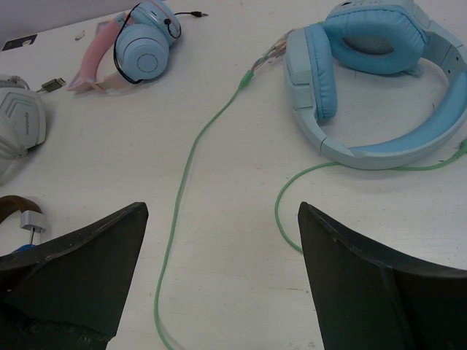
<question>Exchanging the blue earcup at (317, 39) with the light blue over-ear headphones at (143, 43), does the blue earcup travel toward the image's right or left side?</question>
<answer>left</answer>
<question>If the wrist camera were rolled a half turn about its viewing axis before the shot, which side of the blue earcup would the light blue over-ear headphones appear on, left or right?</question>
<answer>right</answer>
